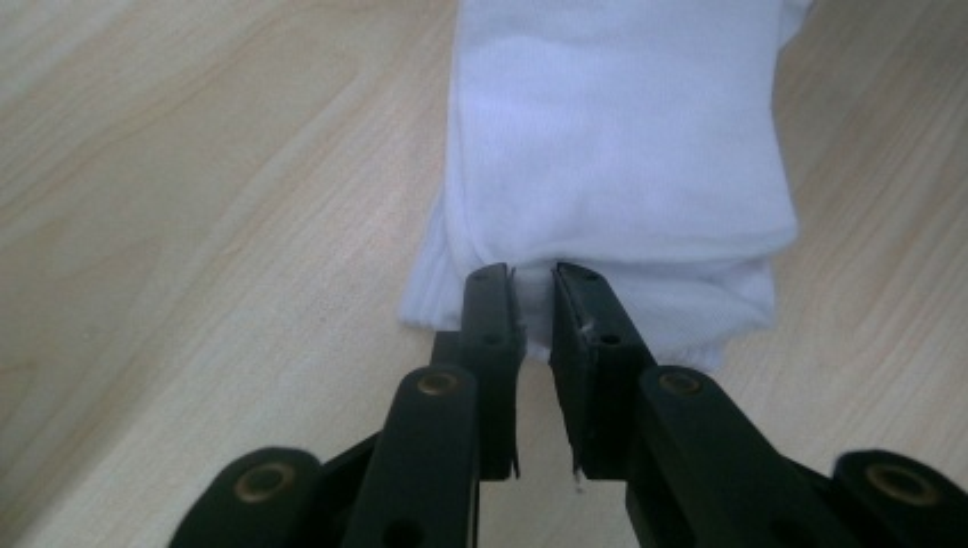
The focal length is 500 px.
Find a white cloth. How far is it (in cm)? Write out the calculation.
Location: (612, 176)
Edges: (449, 156), (785, 187)
Span in pixels = sqrt((785 - 449)**2 + (187 - 156)**2) = 337 px
Real span ~ 8.2 cm
Depth = focal length * real span / span in pixels = 500 * 8.2 / 337 = 12.2 cm
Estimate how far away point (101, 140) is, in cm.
13.2
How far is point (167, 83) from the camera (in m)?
0.14
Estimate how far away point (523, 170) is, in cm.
11.8
